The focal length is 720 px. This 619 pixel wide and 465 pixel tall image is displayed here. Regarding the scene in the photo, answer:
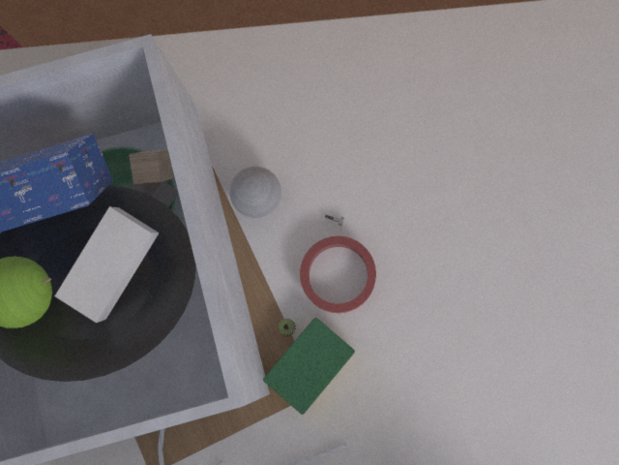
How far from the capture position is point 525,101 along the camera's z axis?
95.7 cm

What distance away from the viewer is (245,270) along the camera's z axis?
0.942 metres

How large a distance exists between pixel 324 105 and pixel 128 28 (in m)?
0.477

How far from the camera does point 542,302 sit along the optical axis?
91.1 centimetres

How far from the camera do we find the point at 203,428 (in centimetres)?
91.1

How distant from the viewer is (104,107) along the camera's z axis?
2.911ft

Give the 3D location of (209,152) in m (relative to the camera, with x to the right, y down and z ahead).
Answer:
(-0.135, -0.108, 0.973)

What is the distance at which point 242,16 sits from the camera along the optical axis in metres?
1.245

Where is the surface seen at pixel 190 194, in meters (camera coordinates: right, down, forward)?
(-0.122, -0.039, 0.736)

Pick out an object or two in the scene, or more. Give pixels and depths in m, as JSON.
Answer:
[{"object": "ball", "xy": [255, 192], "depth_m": 0.892}, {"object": "box", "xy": [16, 192], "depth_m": 0.752}, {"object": "block", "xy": [106, 264], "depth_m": 0.761}]

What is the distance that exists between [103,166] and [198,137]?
14.2 centimetres

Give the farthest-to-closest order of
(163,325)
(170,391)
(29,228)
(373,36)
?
(373,36) → (170,391) → (29,228) → (163,325)

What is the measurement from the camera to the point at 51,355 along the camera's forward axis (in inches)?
30.07

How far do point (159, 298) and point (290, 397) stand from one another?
0.210 meters

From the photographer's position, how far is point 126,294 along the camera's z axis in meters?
0.806

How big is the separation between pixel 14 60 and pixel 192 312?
43.8cm

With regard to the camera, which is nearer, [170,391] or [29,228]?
[29,228]

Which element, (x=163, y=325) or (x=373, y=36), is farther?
(x=373, y=36)
